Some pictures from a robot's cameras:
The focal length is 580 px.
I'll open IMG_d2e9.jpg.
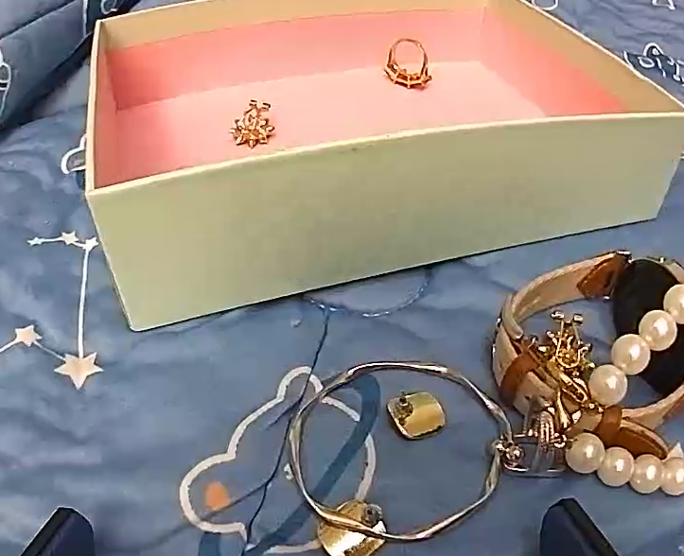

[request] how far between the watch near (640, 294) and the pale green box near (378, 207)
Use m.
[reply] about 0.081 m
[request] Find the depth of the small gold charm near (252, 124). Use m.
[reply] about 0.232 m
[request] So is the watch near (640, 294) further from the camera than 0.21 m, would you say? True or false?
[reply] false
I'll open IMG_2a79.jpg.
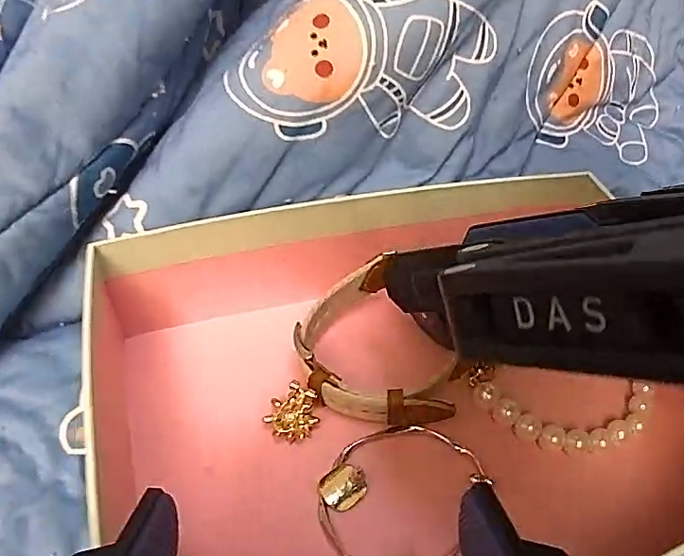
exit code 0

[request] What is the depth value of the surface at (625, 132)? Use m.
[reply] about 0.294 m
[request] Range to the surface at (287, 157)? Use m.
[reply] about 0.231 m
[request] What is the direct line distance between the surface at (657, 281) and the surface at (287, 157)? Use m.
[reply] about 0.178 m
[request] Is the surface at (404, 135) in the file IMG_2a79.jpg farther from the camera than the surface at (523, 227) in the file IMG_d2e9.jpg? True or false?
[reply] true
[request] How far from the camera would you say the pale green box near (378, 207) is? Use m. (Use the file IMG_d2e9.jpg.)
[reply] about 0.159 m
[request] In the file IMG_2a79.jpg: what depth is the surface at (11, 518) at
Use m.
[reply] about 0.151 m
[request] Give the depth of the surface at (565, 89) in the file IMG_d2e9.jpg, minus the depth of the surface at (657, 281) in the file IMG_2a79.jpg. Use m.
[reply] 0.169 m
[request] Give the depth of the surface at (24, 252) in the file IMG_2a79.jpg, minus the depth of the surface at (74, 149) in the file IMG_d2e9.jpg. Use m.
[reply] -0.044 m
